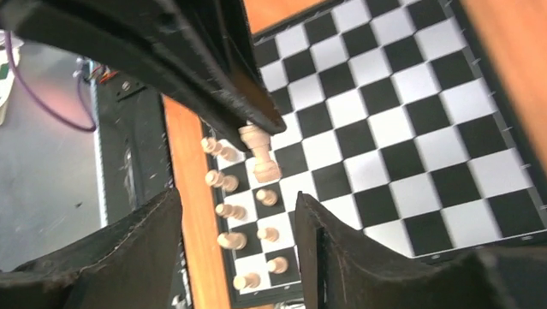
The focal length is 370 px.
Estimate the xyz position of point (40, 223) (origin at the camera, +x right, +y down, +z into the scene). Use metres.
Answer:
(-0.372, 0.111, 0.561)

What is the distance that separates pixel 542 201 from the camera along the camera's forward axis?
0.31 m

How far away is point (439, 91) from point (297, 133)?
0.482 feet

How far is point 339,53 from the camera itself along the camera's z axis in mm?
414

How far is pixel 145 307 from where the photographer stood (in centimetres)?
9.6

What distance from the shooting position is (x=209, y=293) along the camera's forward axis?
428mm

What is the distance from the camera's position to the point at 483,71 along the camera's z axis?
354 mm

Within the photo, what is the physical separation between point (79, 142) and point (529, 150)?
0.58m

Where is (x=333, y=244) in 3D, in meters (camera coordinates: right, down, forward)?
(0.014, 0.022, 0.089)

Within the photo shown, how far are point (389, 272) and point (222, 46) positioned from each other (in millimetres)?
137

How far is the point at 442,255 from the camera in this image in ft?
1.08

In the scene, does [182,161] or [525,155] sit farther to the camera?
[182,161]

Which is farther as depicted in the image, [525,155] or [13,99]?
[13,99]

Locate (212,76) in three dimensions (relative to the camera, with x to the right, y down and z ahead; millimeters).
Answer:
(-27, -35, 162)

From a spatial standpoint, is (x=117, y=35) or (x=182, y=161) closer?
(x=117, y=35)

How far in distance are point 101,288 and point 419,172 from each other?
0.33 meters

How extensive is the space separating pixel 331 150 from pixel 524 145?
0.17 meters

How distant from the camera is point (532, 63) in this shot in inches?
14.13

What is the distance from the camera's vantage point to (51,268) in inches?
2.77

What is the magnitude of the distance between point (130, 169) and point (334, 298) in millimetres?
489

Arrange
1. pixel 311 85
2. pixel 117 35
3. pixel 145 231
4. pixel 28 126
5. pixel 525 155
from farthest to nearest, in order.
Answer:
pixel 28 126 → pixel 311 85 → pixel 525 155 → pixel 117 35 → pixel 145 231

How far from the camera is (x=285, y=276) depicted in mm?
379

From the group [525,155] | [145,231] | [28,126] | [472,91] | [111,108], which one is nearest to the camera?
[145,231]
